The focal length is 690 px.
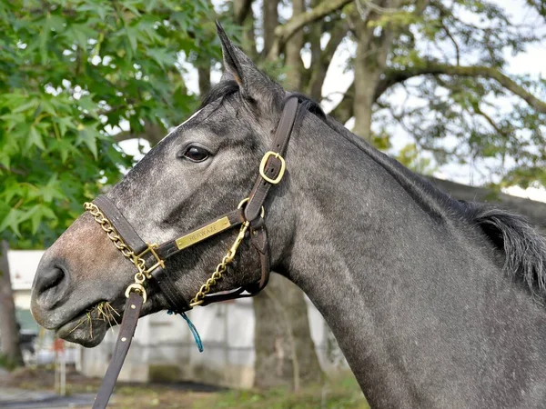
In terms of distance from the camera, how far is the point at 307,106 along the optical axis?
257 cm

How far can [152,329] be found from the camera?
17719 millimetres

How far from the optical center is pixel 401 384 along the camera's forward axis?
2.30 meters

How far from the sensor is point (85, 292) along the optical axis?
7.74ft

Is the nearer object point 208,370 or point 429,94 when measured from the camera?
point 429,94

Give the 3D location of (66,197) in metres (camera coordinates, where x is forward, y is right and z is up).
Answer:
(4.68, -1.40, 0.05)

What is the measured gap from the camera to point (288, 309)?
10.9m

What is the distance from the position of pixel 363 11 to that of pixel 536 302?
7.59 metres

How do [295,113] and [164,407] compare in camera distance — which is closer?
[295,113]

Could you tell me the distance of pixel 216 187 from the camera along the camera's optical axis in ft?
7.91

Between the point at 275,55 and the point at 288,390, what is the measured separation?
5.02 metres

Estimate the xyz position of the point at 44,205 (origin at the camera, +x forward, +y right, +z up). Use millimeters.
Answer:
(4484, -1488, -9)

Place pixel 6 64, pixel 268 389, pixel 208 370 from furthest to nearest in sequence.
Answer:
1. pixel 208 370
2. pixel 268 389
3. pixel 6 64

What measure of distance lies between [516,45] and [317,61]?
3.30m

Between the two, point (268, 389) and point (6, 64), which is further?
point (268, 389)

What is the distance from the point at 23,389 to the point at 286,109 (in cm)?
1560

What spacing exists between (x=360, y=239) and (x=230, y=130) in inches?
23.7

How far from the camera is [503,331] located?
92.7 inches

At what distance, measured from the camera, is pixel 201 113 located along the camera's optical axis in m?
2.54

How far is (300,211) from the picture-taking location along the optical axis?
2.46m

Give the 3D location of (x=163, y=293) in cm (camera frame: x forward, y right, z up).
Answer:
(248, -39, -32)

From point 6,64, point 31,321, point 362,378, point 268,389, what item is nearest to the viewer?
point 362,378

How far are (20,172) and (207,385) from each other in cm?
1187
